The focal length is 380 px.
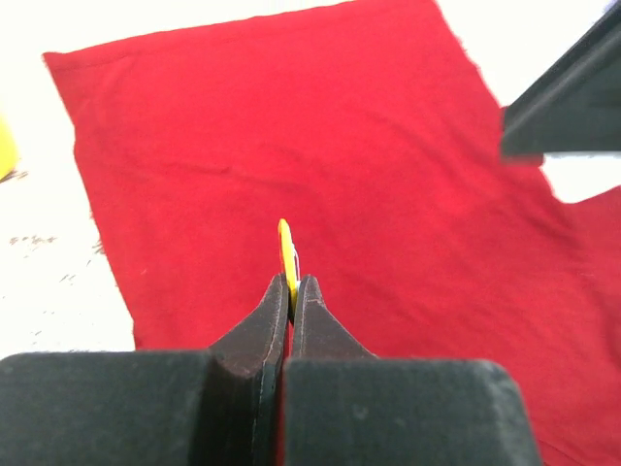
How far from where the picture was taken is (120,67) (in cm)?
42.5

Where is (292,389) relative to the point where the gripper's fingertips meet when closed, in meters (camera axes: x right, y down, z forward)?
(0.005, -0.006, -0.117)

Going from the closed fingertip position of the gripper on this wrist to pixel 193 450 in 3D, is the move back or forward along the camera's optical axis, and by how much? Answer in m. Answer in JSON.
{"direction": "back", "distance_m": 0.114}

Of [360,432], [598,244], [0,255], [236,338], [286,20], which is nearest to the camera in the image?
[360,432]

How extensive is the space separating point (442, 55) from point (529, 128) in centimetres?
40.7

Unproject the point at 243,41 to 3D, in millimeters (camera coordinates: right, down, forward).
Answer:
(-85, -239, 460)

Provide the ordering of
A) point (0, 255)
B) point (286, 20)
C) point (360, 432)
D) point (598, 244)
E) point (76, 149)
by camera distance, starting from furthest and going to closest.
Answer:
point (286, 20) → point (598, 244) → point (76, 149) → point (0, 255) → point (360, 432)

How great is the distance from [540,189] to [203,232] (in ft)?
1.258

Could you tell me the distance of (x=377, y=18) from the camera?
1.658 ft

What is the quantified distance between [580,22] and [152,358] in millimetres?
744

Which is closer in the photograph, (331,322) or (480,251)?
(331,322)

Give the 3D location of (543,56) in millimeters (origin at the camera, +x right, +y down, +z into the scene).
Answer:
(321, -252, 523)

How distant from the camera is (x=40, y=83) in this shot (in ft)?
1.339

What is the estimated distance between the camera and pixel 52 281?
340 millimetres

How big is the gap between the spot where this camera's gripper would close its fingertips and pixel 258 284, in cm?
21.7

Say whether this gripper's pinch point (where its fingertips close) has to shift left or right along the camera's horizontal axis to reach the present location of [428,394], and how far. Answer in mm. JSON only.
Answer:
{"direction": "right", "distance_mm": 16}

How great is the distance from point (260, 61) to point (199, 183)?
17.7 cm

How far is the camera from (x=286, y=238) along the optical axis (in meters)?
0.148

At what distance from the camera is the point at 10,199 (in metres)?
0.360

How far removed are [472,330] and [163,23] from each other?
495mm

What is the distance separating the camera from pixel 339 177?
16.25 inches

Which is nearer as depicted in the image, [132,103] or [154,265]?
[154,265]

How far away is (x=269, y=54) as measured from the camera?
45.8 cm

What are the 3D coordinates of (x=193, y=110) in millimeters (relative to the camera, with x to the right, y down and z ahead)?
(-132, -141, 418)

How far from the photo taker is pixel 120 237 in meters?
0.359

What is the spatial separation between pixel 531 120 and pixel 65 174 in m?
0.404

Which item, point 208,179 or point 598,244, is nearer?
point 208,179
